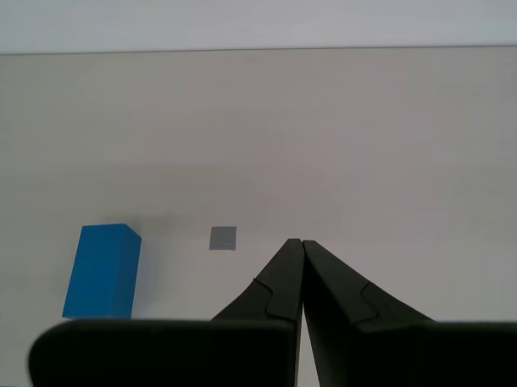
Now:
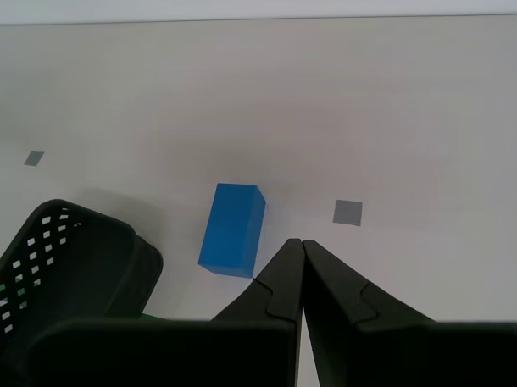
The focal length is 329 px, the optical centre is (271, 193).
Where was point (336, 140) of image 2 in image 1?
[209, 169]
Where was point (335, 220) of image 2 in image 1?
[211, 247]
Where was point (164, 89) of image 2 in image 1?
[24, 127]
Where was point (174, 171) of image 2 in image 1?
[38, 216]
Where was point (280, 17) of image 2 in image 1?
[149, 50]
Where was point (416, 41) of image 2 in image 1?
[276, 71]
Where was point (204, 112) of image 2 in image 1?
[71, 149]
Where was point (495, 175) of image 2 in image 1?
[348, 188]
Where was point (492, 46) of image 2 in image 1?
[338, 75]
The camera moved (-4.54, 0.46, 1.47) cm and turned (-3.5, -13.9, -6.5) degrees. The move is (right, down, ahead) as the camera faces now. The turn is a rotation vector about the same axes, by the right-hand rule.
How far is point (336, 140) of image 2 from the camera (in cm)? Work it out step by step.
Match in image 1: (209, 169)
Lens distortion: small
Corrected for the turn = (209, 169) rotated by (3.5, 13.9, 6.5) degrees = (293, 147)
Disparity in x = 293 - 336 = -43 px
Pixels from centre = 293 - 271 = 22 px
Depth = (focal length * move right - pixels from centre * move ahead) / disparity = (329 * (-4.54) - 22 * 1.47) / (-43) = (-1493.66 - 32.34) / (-43) = -1526 / (-43) = 35.5 cm
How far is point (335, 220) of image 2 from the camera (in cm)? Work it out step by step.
Match in image 1: (211, 247)
Lens distortion: small
Corrected for the turn = (211, 247) rotated by (3.5, 13.9, 6.5) degrees = (287, 223)
Disparity in x = 287 - 335 = -48 px
Pixels from centre = 287 - 271 = 16 px
Depth = (focal length * move right - pixels from centre * move ahead) / disparity = (329 * (-4.54) - 16 * 1.47) / (-48) = (-1493.66 - 23.52) / (-48) = -1517.18 / (-48) = 31.6 cm
